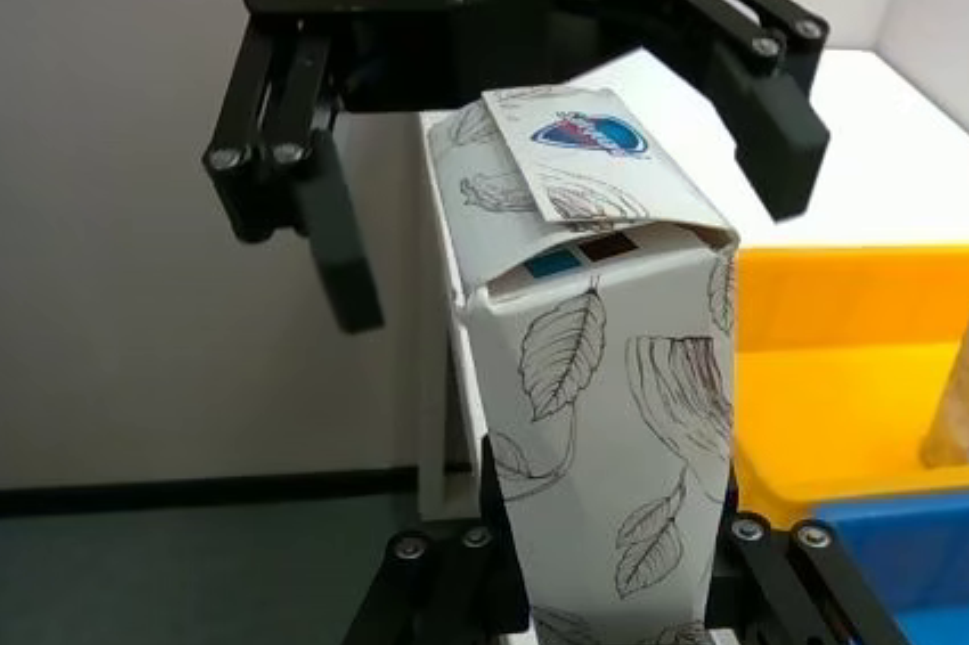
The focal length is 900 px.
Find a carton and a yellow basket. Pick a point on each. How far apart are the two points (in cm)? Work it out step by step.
Carton: pixel (593, 254), depth ≈ 10.8 cm
Yellow basket: pixel (851, 333), depth ≈ 54.9 cm
Difference across the image ≈ 16.8 cm
Depth difference = 54.9 − 10.8 = 44.1 cm
Straight-line distance = √(difference across the image² + depth difference²) = √(16.8² + 44.1²) = 47.2 cm
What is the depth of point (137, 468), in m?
1.196
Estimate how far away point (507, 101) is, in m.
0.143
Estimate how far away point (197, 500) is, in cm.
122.6
